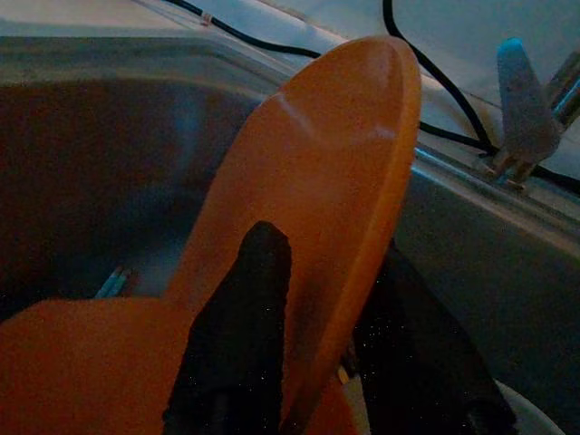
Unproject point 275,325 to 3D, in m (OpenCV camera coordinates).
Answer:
(-0.003, 0.020, 0.065)

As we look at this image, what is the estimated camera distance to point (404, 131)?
7.9cm

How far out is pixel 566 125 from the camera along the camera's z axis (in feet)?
0.74

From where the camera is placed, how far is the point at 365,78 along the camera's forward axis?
0.12 metres

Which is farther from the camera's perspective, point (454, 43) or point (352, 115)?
point (454, 43)

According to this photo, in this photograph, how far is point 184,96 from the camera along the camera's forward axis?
23.5cm

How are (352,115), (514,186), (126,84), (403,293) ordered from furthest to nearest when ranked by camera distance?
(514,186) → (126,84) → (352,115) → (403,293)

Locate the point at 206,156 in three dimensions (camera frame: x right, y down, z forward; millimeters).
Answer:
(-61, -41, 259)

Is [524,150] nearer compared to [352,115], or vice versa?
[352,115]

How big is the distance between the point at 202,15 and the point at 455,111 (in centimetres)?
24.7

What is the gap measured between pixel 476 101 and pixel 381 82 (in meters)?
0.22

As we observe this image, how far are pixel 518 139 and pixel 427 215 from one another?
0.07m

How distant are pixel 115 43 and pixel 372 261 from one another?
0.22 m

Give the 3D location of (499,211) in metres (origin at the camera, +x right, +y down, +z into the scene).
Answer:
(0.137, -0.001, 0.232)

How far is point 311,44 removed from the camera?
32.7 cm

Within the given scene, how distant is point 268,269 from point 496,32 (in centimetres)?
29.0

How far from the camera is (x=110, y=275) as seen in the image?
0.853 feet

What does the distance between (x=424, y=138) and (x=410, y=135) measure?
0.23 meters

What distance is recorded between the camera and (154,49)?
24.1 cm

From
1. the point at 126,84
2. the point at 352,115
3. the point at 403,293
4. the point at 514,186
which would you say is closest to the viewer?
the point at 403,293

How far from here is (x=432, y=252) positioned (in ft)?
0.83

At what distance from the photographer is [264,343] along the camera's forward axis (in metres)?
0.06

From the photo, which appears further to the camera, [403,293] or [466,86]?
[466,86]
